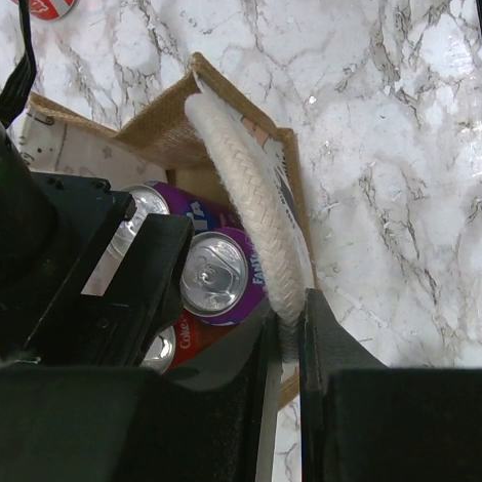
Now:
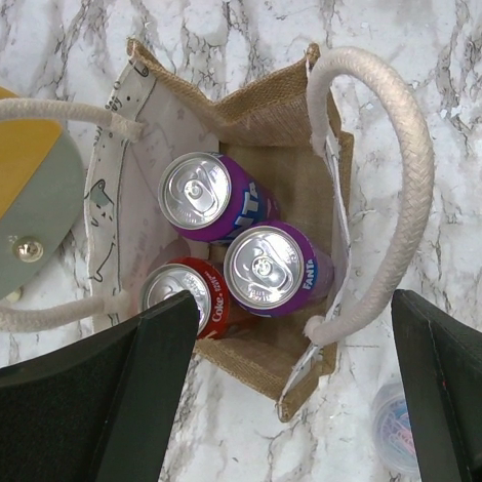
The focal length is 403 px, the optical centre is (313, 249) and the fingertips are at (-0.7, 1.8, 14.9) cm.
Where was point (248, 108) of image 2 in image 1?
[156, 131]
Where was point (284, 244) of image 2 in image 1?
[225, 246]
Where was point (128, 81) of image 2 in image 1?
[34, 133]
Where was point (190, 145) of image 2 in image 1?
[131, 179]
